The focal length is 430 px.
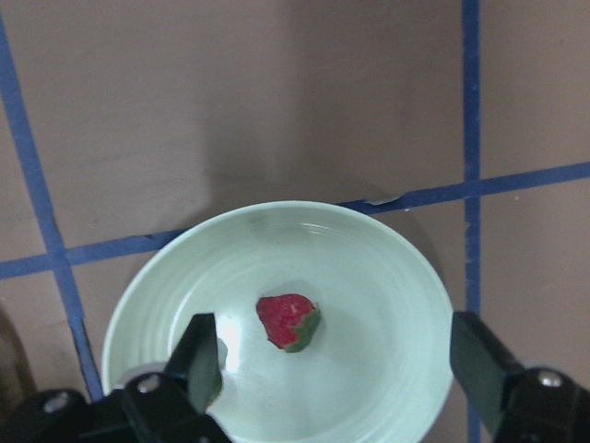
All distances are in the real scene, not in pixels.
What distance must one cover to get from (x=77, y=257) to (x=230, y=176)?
0.310 feet

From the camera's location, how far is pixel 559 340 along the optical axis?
29.6cm

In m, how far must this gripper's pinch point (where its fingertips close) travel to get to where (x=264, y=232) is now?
0.09

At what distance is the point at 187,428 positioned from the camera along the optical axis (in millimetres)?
79

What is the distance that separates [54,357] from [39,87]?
15.0cm

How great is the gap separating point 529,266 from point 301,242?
15.1cm

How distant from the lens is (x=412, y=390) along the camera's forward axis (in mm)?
272

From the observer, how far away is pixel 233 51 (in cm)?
22.0

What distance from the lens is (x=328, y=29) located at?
22.3cm

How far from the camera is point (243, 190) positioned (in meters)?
0.24

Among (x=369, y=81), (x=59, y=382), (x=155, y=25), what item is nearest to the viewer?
(x=155, y=25)

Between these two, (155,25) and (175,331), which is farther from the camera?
(175,331)

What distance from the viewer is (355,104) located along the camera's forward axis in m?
0.23

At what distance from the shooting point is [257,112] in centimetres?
22.9

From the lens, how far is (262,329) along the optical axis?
0.26m

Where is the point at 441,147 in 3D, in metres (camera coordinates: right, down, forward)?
(0.080, -0.042, 0.248)

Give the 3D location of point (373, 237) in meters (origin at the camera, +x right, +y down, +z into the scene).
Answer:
(0.039, 0.010, 0.236)

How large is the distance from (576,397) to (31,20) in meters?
0.26

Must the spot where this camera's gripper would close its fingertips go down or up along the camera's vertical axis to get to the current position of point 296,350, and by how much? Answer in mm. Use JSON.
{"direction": "down", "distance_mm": 32}

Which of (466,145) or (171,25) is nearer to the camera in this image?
(171,25)

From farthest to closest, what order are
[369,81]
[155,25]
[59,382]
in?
[59,382] > [369,81] > [155,25]

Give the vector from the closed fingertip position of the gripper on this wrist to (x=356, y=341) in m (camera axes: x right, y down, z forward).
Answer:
(0.022, 0.036, 0.107)

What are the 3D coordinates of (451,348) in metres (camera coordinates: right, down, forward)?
(0.051, 0.044, 0.147)

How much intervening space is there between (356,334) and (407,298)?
0.127 feet

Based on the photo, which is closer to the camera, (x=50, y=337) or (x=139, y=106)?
(x=139, y=106)

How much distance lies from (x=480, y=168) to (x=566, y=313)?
0.407 ft

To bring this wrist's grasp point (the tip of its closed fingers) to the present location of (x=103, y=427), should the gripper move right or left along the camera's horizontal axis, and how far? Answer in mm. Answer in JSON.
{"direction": "left", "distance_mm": 56}
